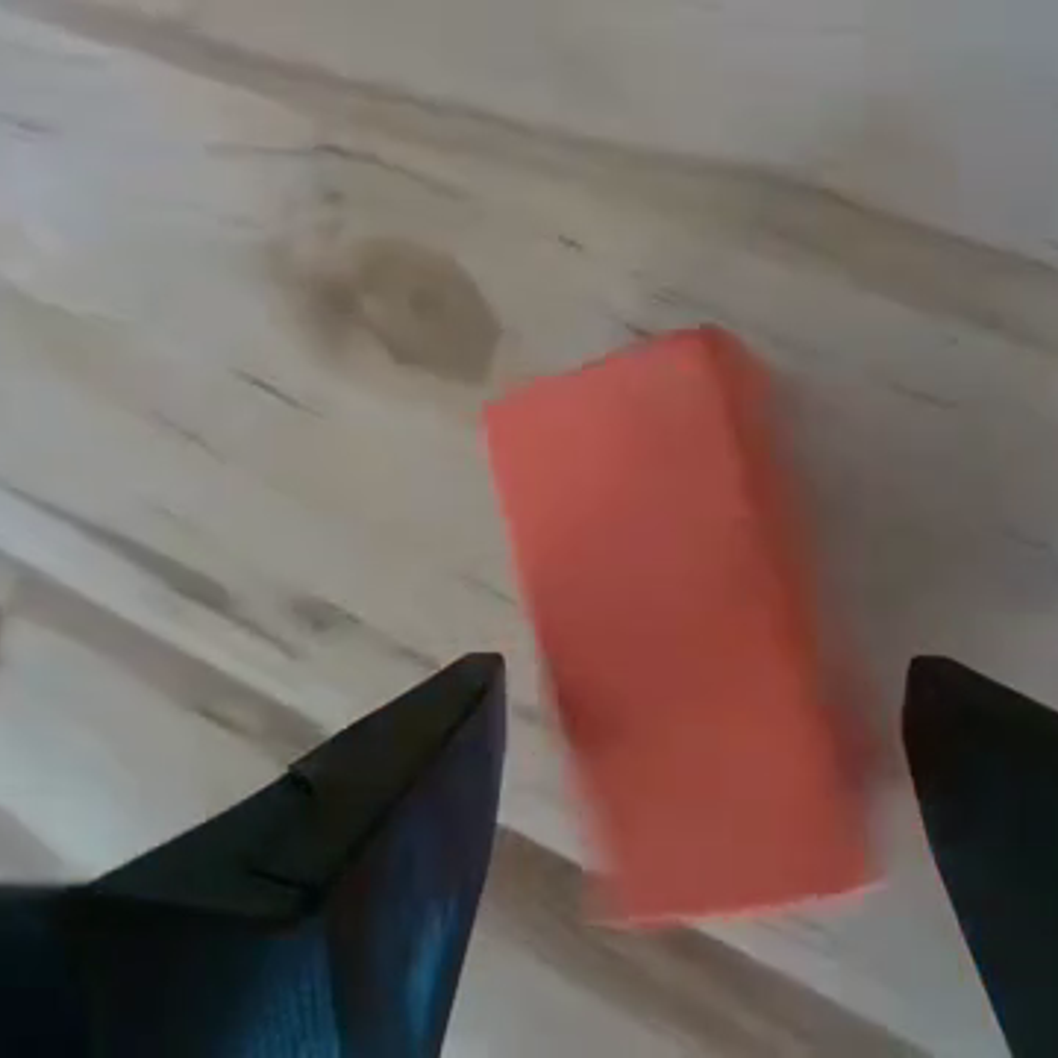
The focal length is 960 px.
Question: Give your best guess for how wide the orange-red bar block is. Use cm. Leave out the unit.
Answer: 3.0

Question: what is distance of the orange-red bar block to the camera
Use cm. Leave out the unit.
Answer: 10.1

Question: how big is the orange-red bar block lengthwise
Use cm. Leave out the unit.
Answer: 6.2

